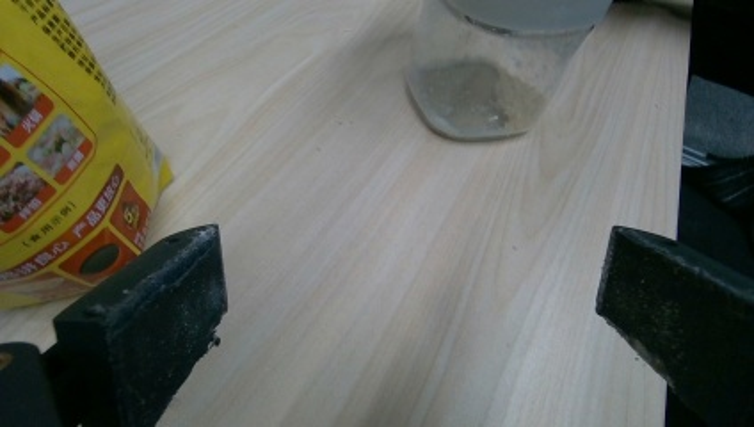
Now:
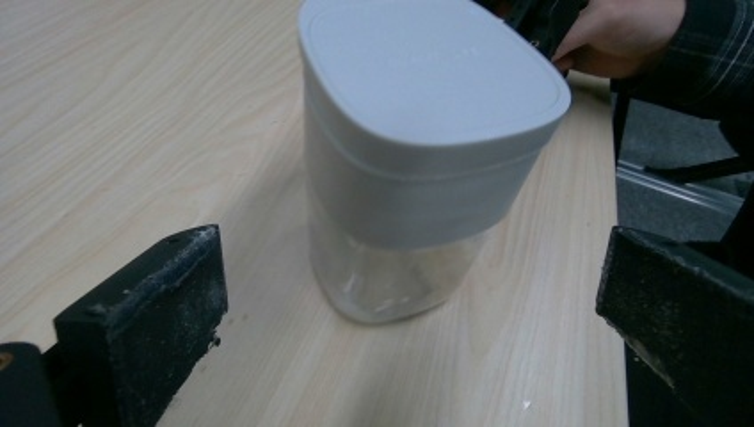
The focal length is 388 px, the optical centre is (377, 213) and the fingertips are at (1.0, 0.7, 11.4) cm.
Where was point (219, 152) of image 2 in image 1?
[327, 13]
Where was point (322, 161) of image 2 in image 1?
out of view
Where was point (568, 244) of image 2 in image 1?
[635, 117]
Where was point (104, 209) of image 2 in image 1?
[236, 39]
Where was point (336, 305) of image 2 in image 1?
[429, 121]
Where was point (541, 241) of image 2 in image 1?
[610, 110]
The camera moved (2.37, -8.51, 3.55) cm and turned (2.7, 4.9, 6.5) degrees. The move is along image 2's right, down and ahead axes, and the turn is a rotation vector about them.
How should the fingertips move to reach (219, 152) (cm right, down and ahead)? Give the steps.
In image 1: (327, 13)
Lens distortion: small
With the camera's turn undone = (327, 13) rotated by (-2.7, -4.9, -6.5) degrees = (273, 41)
Disparity in y = 41 - 152 = -111 px
Pixels from centre = 41 - 213 = -172 px
Depth = (focal length * move down - pixels from centre * move ahead) / disparity = (388 * (-8.51) - (-172) * 3.55) / (-111) = (-3301.88 - (-610.6)) / (-111) = -2691.28 / (-111) = 24.2 cm
Right of the camera = (x - centre x) * depth / focal length = (219 - 377) * 24.2 / 388 = -9.9 cm
Down from the camera = (y - centre y) * depth / focal length = (152 - 213) * 24.2 / 388 = -3.8 cm
From the fingertips = (right, down, depth) - fingertips = (-9.9, -3.8, 24.2) - (1.0, 0.7, 11.4) = (-10.9, -4.5, 12.8) cm
Between the fingers? no
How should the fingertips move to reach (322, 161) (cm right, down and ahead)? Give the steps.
In image 1: out of view, so can't triangulate
Depth ≈ 12.0 cm
Right of the camera = (x - centre x) * depth / focal length = (322 - 377) * 12.0 / 388 = -1.7 cm
Down from the camera = (y - centre y) * depth / focal length = (161 - 213) * 12.0 / 388 = -1.6 cm
From the fingertips = (right, down, depth) - fingertips = (-1.7, -1.6, 12.0) - (1.0, 0.7, 11.4) = (-2.7, -2.3, 0.6) cm
Between the fingers? no
